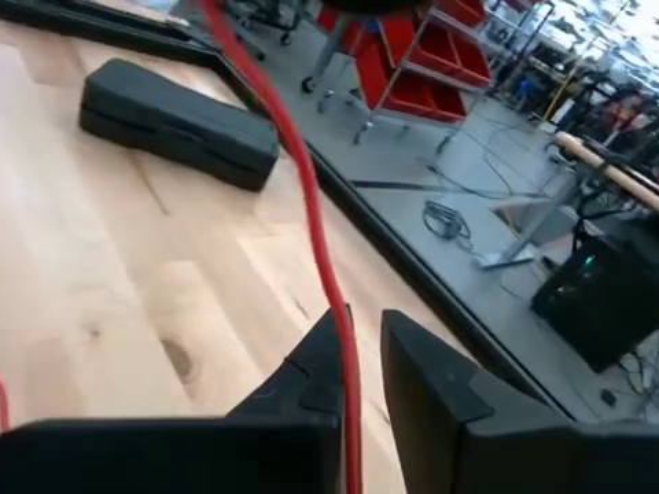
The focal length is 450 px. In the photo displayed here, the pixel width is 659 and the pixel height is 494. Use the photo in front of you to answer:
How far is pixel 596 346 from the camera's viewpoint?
2.062 meters

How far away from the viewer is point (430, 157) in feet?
11.468

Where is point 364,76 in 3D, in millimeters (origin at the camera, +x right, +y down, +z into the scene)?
(234, -1148, 2988)

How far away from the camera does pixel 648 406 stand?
202.2 centimetres

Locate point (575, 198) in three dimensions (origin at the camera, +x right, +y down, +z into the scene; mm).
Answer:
(1280, -253, 2308)

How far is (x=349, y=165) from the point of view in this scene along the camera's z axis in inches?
101.64

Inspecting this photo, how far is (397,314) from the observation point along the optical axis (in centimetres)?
10.1

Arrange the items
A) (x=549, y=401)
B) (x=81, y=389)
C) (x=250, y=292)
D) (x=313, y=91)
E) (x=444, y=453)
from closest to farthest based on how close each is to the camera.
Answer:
(x=444, y=453) → (x=81, y=389) → (x=250, y=292) → (x=549, y=401) → (x=313, y=91)

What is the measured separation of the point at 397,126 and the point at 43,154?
348.6 centimetres

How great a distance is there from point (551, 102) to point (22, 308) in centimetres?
539.2

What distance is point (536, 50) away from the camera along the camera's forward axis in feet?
15.502

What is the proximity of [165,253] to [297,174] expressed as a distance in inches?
8.03

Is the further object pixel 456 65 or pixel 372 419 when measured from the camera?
pixel 456 65

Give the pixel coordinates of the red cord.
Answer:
(323,261)

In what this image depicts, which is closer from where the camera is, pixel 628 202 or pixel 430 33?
pixel 628 202

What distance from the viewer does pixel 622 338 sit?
1.999 meters

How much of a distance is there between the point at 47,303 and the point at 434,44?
3.083m

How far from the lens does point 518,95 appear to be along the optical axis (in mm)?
4899
